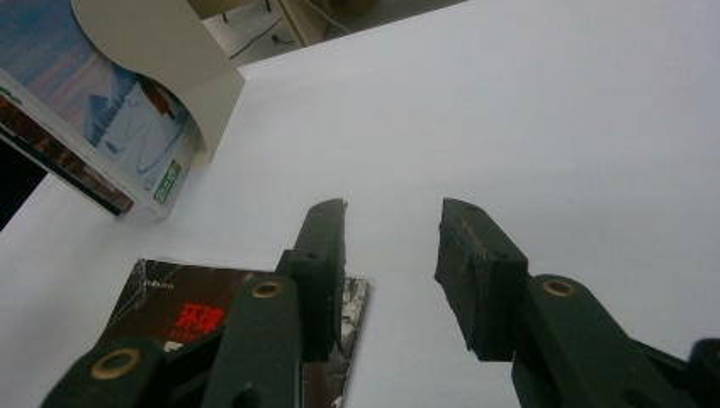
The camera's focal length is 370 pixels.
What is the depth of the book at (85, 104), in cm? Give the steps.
True span ≈ 7.8 cm
Edges: (56, 139), (120, 66)
Span in pixels = √((120 − 56)² + (139 − 66)²) = 97 px
Depth = focal length × true span / span in pixels = 370 × 7.8 / 97 = 29.8 cm
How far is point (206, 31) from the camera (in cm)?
39.7
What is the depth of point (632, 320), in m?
0.167
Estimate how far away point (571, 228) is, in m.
0.201
